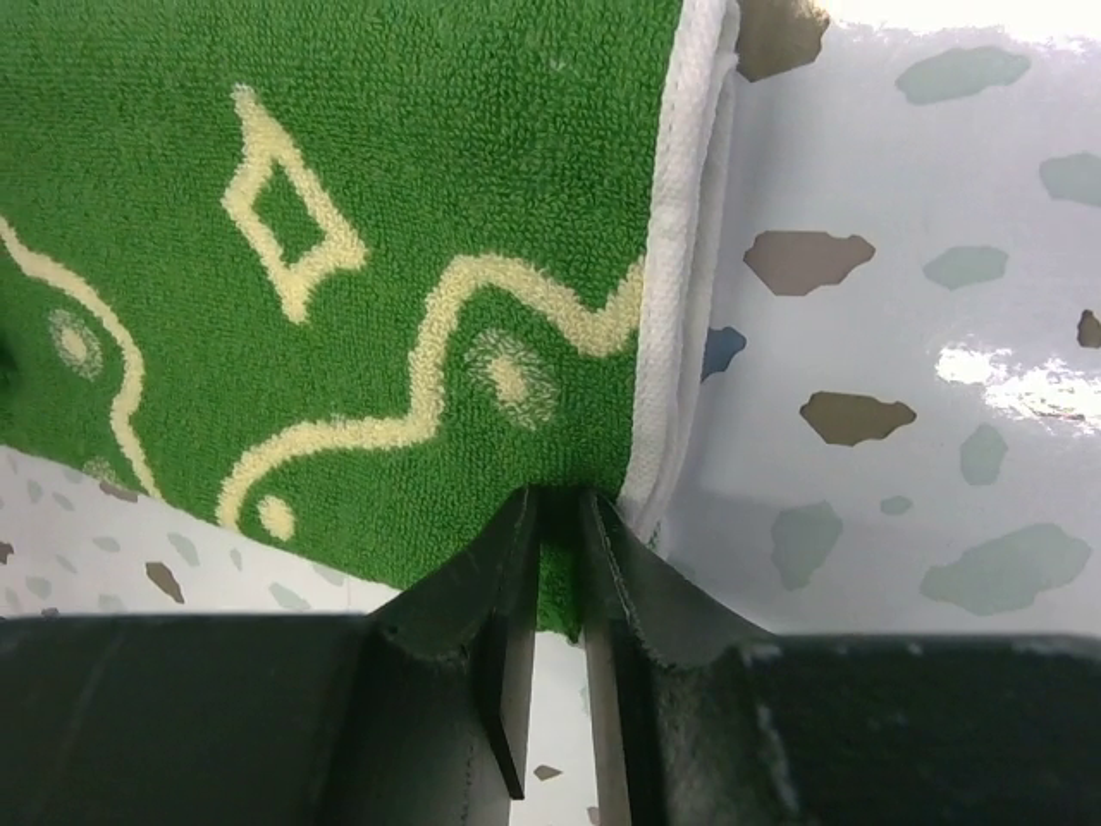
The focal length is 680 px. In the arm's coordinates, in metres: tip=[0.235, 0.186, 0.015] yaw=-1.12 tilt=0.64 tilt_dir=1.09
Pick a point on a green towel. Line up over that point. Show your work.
Green towel: pixel (344, 224)
Going straight down, the gripper lands at: (557, 505)
Offset right in the image ≈ -0.045 m
Offset up in the image ≈ 0.058 m
Image right, in the arm's axes = (cos(yaw), sin(yaw)) = (cos(-1.12), sin(-1.12)) = (0.436, -0.900)
Image up, in the arm's axes = (-sin(yaw), cos(yaw)) = (0.900, 0.436)
Move = offset right × image right + offset up × image up = -0.045 × (0.436, -0.900) + 0.058 × (0.900, 0.436) = (0.033, 0.066) m
New position = tip + move = (0.235, 0.186) + (0.033, 0.066) = (0.268, 0.252) m
Length of the move = √(0.033² + 0.066²) = 0.074 m
Lined up already (within 0.02 m)? 0.074 ≥ 0.02, so no
